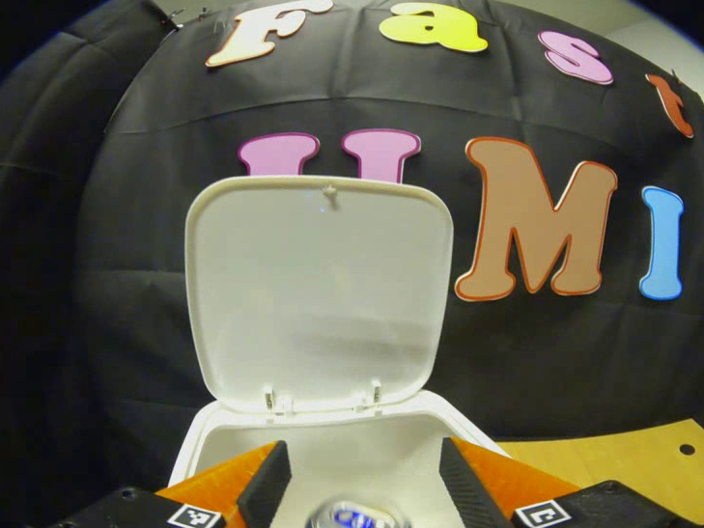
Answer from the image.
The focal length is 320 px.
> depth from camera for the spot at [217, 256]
approx. 18 cm
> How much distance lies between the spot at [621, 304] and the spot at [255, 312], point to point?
approx. 63 cm
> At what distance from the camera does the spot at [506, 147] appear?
approx. 39 cm
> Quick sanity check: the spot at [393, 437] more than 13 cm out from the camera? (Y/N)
Y
